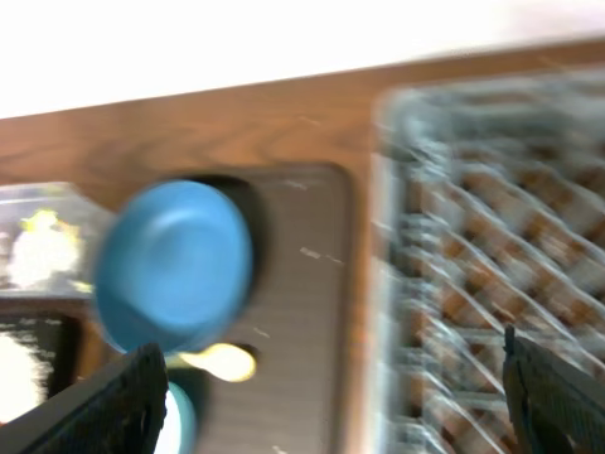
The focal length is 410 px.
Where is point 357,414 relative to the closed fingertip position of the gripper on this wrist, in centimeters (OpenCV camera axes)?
(4.8, 14.7, 29.8)

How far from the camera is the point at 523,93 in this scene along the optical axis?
0.347 m

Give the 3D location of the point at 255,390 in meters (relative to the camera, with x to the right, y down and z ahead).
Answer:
(-0.049, 0.172, 0.435)

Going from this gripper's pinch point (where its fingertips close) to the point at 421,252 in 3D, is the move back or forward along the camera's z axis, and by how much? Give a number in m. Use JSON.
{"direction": "forward", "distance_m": 0.315}

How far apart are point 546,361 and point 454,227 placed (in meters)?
0.351

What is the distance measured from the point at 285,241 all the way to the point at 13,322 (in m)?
0.400

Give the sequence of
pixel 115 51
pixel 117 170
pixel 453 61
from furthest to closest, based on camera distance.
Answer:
pixel 117 170 → pixel 115 51 → pixel 453 61

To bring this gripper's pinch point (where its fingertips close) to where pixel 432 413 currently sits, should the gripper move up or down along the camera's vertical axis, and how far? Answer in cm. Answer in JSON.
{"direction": "down", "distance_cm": 13.5}

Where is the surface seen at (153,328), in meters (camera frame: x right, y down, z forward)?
(-0.175, 0.119, 0.492)

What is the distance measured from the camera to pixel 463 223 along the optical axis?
0.405m

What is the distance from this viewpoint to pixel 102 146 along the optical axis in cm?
62.8

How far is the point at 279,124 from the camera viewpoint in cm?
53.2

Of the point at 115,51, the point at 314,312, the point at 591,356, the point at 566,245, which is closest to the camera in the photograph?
the point at 591,356

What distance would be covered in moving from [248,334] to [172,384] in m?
0.100

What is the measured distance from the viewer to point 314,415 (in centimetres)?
40.6

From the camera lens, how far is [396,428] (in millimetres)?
343

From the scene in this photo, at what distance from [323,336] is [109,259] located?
275 millimetres

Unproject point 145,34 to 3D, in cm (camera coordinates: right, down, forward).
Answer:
(-18.8, -23.1, 49.9)

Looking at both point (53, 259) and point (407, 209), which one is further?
point (53, 259)

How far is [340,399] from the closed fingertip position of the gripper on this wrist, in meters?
0.337

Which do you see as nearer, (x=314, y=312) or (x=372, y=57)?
(x=314, y=312)

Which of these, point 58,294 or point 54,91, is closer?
point 58,294

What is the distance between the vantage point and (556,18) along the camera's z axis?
408 millimetres

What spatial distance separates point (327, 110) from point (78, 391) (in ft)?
1.574

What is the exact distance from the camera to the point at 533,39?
0.439 m

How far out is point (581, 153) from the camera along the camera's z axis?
0.382 m

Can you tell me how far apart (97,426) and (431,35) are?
48.9 cm
